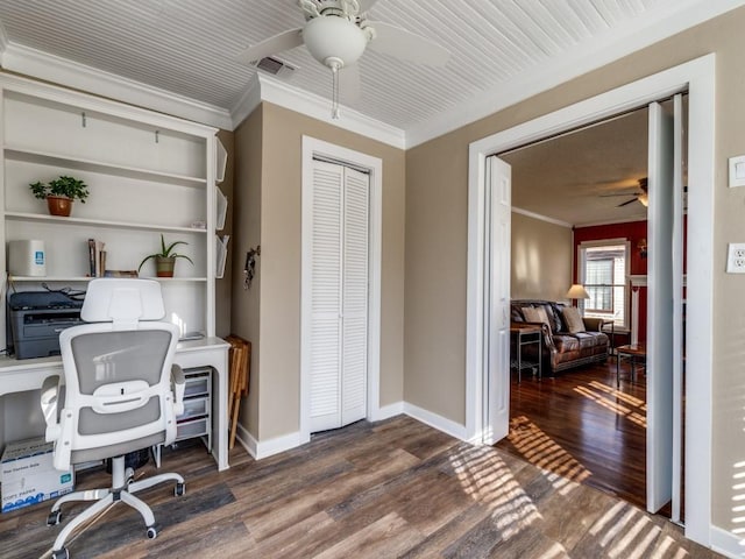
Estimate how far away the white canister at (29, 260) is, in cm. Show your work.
Edge pixels: (7, 258), (45, 258)
Actual size ≈ 22.3 cm
Size in the image = 45 - 7 = 38 px
Focal length ≈ 360 px
Distance from the camera = focal length * actual size / size in the image = 360 * 22.3 / 38 = 211.3 cm
